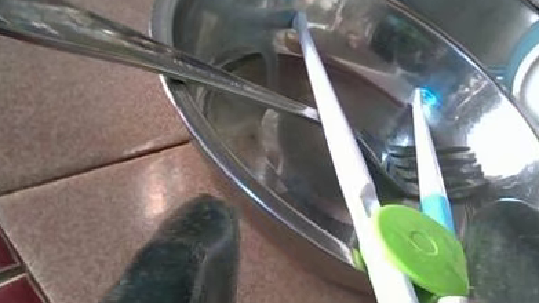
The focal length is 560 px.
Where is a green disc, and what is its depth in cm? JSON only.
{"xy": [423, 251], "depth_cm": 11.9}
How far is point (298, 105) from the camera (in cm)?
15.9
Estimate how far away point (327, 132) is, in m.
0.155
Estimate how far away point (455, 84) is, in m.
0.218
